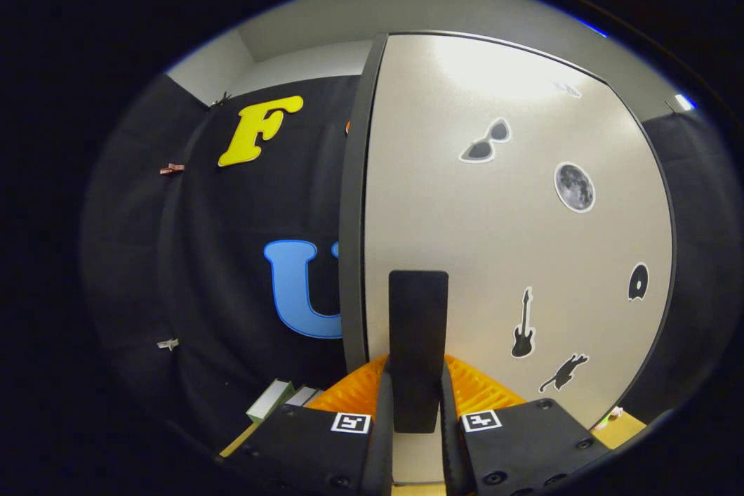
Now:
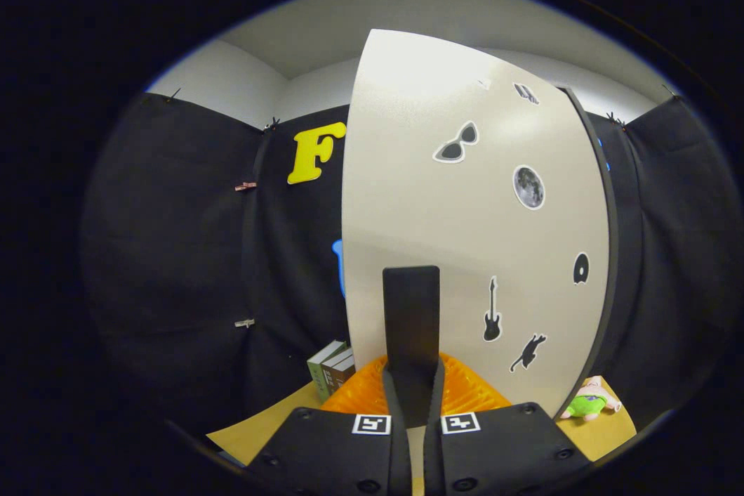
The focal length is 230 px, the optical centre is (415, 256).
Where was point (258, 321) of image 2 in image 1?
[183, 342]
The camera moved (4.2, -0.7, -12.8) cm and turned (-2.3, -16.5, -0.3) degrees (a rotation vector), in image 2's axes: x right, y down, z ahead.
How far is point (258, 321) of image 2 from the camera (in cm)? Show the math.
In image 1: (183, 342)
Lens distortion: too large to triangulate
Depth ≈ 46.7 cm
